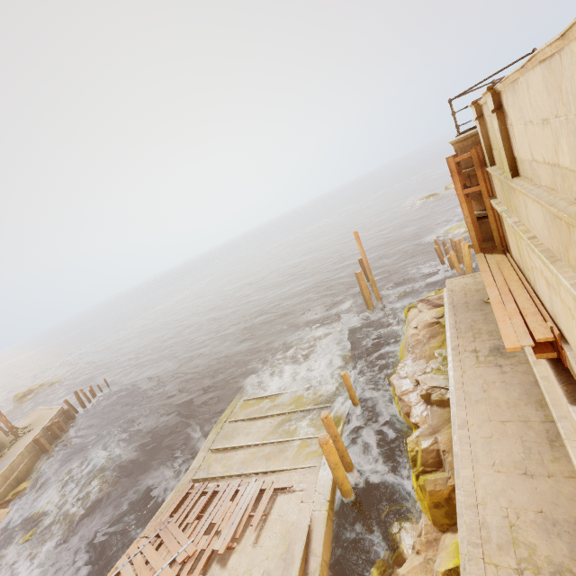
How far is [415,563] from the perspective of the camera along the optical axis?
6008 mm

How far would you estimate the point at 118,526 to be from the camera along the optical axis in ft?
41.3

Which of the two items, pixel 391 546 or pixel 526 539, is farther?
pixel 391 546

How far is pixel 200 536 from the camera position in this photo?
8.72 meters

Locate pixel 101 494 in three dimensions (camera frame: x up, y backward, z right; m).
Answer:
(-10.37, -14.46, -9.38)

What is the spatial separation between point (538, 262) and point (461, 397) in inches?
132

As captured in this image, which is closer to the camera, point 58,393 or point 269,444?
point 269,444

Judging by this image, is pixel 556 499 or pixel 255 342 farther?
pixel 255 342

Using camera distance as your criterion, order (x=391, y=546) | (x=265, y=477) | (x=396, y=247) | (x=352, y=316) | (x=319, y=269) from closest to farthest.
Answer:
(x=391, y=546) → (x=265, y=477) → (x=352, y=316) → (x=396, y=247) → (x=319, y=269)

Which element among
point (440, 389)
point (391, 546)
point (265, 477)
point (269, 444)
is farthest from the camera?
point (269, 444)

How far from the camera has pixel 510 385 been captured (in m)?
6.23

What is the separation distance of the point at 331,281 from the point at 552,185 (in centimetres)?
2886

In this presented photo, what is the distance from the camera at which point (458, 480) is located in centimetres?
540

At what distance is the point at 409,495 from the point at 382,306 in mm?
12823

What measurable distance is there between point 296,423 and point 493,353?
8172 mm

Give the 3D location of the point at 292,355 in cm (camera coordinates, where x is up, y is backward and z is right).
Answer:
(-441, -1892, 27)

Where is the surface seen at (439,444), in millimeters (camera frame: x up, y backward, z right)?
(-4026, -7426, 3910)

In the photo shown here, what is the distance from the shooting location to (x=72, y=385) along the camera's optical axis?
41969mm

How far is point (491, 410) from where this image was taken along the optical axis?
589cm

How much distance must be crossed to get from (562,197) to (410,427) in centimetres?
882

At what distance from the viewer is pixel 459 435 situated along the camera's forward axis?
572 centimetres

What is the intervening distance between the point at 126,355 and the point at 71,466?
28.4m

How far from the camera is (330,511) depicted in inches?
325
